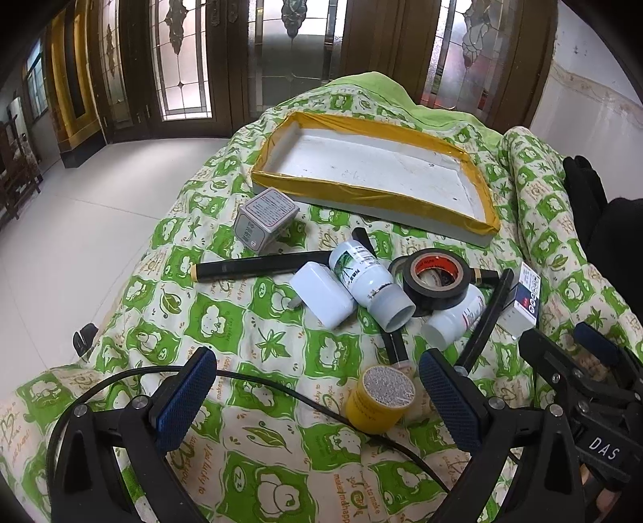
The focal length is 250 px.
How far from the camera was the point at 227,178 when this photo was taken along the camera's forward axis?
0.259m

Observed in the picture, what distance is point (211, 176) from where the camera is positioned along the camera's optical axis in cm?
26.8

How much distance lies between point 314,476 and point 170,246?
219 mm

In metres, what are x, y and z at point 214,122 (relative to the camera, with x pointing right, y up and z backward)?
(-0.666, 0.995, -1.255)

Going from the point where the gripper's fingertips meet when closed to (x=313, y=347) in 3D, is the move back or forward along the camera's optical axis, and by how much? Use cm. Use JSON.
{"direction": "forward", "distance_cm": 5.0}

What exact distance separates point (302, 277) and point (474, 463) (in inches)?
6.14

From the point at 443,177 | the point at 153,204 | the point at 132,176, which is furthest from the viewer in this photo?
the point at 132,176

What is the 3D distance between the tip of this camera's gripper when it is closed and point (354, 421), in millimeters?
64

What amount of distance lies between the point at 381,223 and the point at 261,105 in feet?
4.376

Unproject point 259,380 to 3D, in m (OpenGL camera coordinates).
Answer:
(-0.041, -0.072, -0.159)

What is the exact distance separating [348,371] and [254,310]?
86 mm

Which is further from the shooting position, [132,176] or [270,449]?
[132,176]

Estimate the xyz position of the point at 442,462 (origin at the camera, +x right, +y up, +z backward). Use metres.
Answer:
(0.092, -0.137, -0.127)

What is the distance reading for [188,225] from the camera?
0.697 ft

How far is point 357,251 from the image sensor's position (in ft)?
0.664

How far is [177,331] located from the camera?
160 millimetres

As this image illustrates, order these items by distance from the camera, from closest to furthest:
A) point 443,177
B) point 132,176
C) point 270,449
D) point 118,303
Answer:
point 270,449 < point 118,303 < point 443,177 < point 132,176

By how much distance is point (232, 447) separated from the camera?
0.385ft

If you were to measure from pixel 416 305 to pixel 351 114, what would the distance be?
1.309ft

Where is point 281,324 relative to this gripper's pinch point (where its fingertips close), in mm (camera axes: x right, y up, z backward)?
(-28, -1, -55)

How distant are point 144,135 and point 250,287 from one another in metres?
2.113

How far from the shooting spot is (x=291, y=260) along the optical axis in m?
0.210

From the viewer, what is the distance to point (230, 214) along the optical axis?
0.758ft

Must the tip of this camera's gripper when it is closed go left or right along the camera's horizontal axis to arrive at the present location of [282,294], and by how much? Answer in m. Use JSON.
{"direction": "left", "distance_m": 0.029}

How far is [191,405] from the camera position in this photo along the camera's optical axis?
7.6 centimetres

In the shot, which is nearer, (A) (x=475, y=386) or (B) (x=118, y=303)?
(A) (x=475, y=386)

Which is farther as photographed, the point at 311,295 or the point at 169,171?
the point at 169,171
